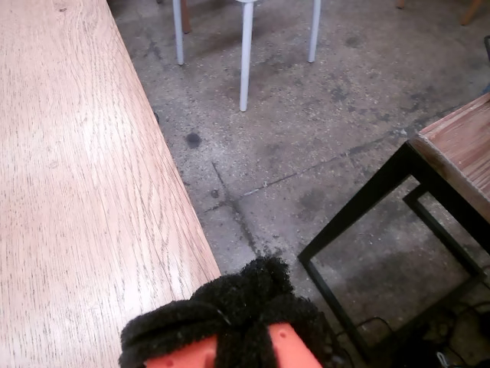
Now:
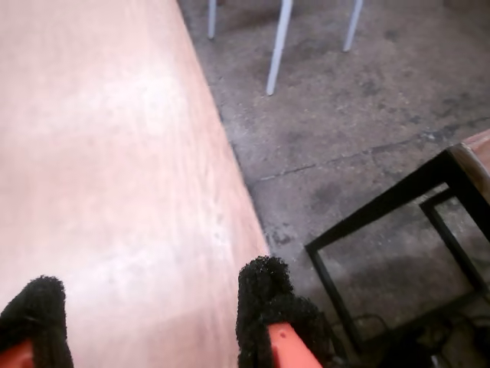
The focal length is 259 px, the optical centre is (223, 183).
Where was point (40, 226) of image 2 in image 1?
out of view
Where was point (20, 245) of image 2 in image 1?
out of view
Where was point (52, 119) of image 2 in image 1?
out of view
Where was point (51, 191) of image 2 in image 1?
out of view
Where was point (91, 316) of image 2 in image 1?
out of view
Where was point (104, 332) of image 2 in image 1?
out of view
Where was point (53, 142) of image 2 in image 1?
out of view
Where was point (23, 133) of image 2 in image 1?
out of view
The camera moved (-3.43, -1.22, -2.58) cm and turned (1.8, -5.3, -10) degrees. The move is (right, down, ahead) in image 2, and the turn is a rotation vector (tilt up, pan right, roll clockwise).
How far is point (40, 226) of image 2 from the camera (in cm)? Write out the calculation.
In image 1: out of view, so can't triangulate
Depth by eye ≈ 14.4 cm
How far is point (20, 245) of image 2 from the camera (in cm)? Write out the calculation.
In image 1: out of view, so can't triangulate
Depth by eye ≈ 14.0 cm
